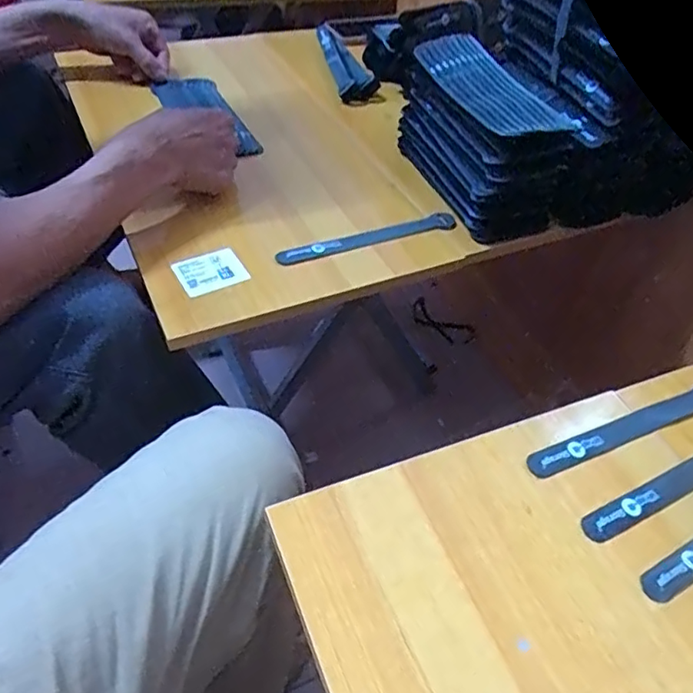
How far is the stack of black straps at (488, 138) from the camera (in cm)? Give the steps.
Edges: (408, 77), (553, 199)
Actual size ≈ 20.6 cm
Apparent size = sqrt((553 - 408)^2 + (199 - 77)^2) = 189 px
Focal length ≈ 570 px
Distance from the camera = focal length * actual size / apparent size = 570 * 20.6 / 189 = 62.1 cm
